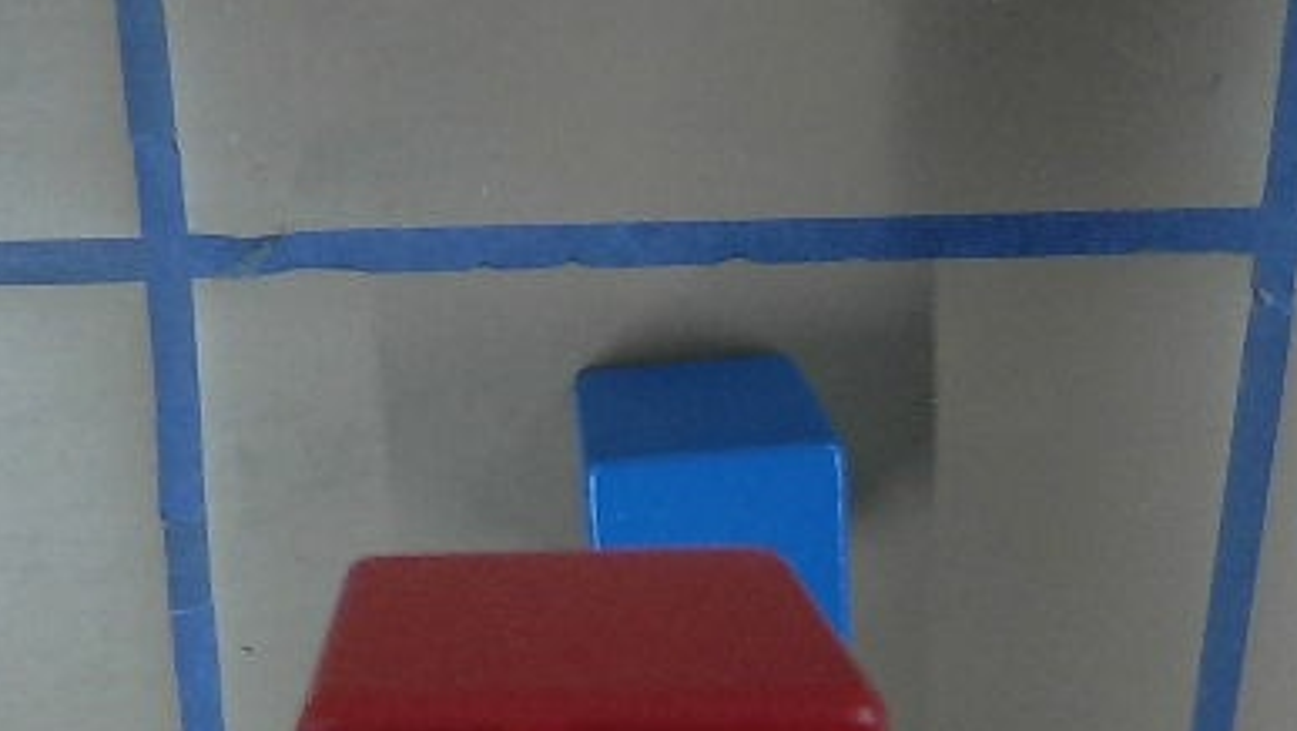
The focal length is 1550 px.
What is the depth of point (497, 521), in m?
0.350
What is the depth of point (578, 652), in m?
0.146
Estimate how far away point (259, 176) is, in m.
0.328
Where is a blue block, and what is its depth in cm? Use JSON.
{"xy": [705, 454], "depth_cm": 29.4}
